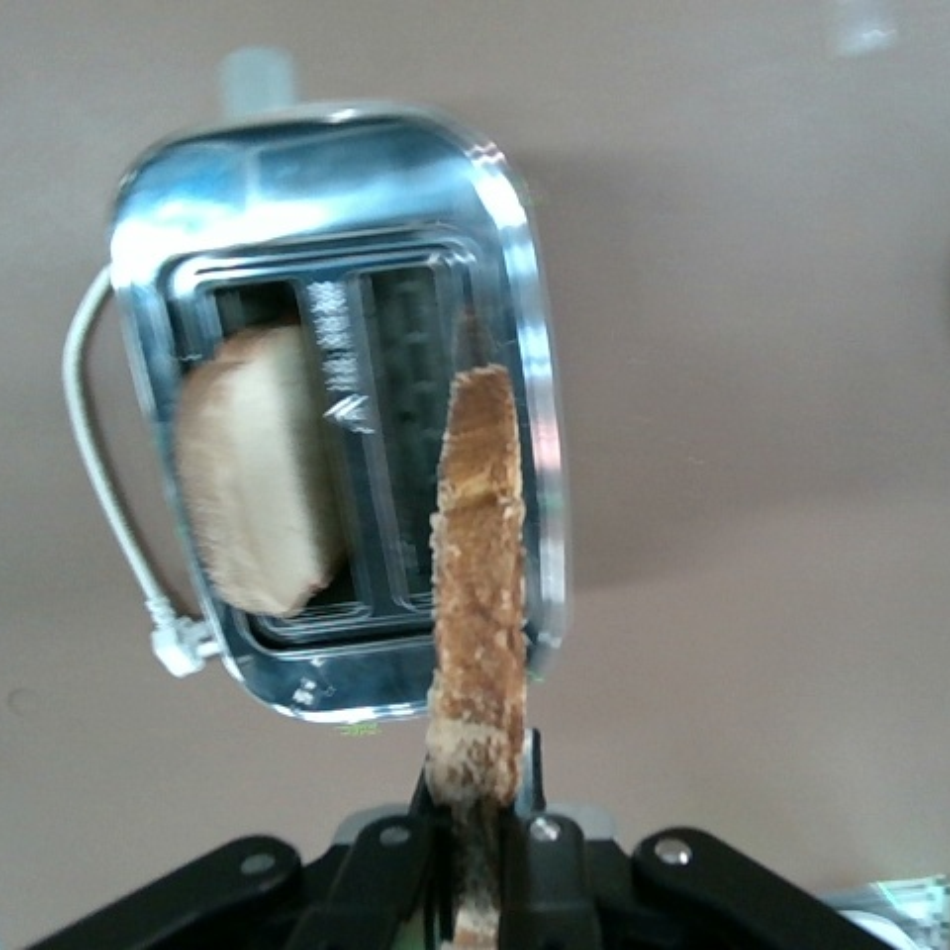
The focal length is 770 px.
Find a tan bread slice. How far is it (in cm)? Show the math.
Position in the image: (256, 474)
Endpoints: (230, 339), (282, 615)
Span in the image = √((282 − 230)² + (615 − 339)²) = 281 px
Actual span ≈ 10.6 cm
Depth = focal length × actual span ÷ span in the image = 770 × 10.6 ÷ 281 = 29.0 cm
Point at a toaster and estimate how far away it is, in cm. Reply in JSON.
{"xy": [369, 218], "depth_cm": 26.6}
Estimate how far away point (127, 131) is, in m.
0.416
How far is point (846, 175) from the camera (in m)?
0.447
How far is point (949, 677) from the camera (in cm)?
56.9
